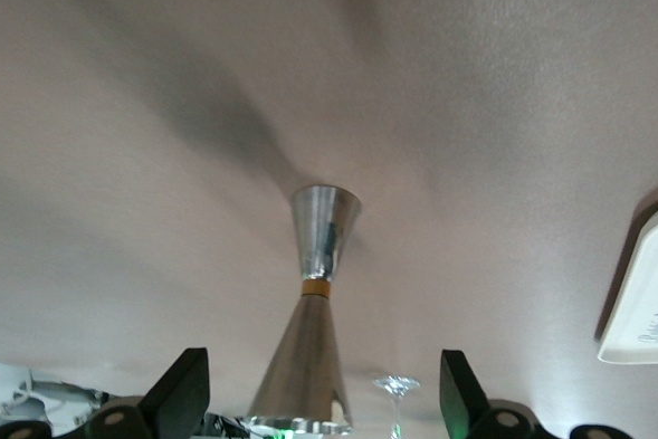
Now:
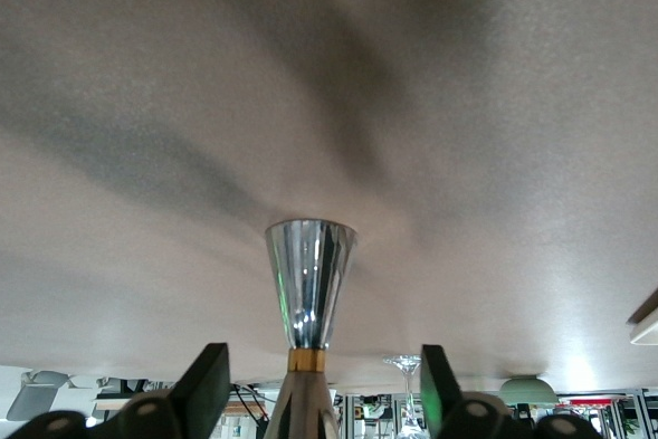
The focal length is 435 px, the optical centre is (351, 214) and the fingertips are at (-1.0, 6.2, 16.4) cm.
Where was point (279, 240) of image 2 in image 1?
[301, 204]
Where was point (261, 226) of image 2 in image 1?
[288, 189]
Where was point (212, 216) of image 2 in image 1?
[246, 167]
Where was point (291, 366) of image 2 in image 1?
[304, 293]
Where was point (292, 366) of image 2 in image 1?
[305, 292]
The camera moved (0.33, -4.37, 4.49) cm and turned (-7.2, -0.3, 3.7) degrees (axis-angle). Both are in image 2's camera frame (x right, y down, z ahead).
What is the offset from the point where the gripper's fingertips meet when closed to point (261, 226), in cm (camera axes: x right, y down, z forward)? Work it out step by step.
Match in image 1: (288, 189)
Lens distortion: small
Corrected for the turn = (288, 189) rotated by (7.2, 0.3, -3.7) degrees = (286, 138)
Shift in y = 138 - 226 = -88 px
Pixels from centre = 138 - 214 = -76 px
Depth = (focal length * move down - pixels from centre * move ahead) / shift = (435 * (-4.37) - (-76) * 4.49) / (-88) = (-1900.95 - (-341.24)) / (-88) = -1559.71 / (-88) = 17.7 cm
Right of the camera = (x - centre x) * depth / focal length = (261 - 351) * 17.7 / 435 = -3.7 cm
Down from the camera = (y - centre y) * depth / focal length = (226 - 214) * 17.7 / 435 = 0.5 cm
From the fingertips = (right, down, depth) - fingertips = (-3.7, 0.5, 17.7) - (-1.0, 6.2, 16.4) = (-2.7, -5.7, 1.3) cm
Between the fingers? no
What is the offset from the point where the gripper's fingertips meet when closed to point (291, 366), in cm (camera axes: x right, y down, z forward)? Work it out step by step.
Match in image 1: (304, 293)
Lens distortion: small
Corrected for the turn = (304, 293) rotated by (7.2, 0.3, -3.7) degrees = (310, 240)
Shift in y = 240 - 366 = -126 px
Pixels from centre = 240 - 214 = 26 px
Depth = (focal length * move down - pixels from centre * move ahead) / shift = (435 * (-4.37) - 26 * 4.49) / (-126) = (-1900.95 - 116.74) / (-126) = -2017.69 / (-126) = 16.0 cm
Right of the camera = (x - centre x) * depth / focal length = (291 - 351) * 16.0 / 435 = -2.2 cm
Down from the camera = (y - centre y) * depth / focal length = (366 - 214) * 16.0 / 435 = 5.6 cm
From the fingertips = (right, down, depth) - fingertips = (-2.2, 5.6, 16.0) - (-1.0, 6.2, 16.4) = (-1.2, -0.6, -0.4) cm
Between the fingers? yes
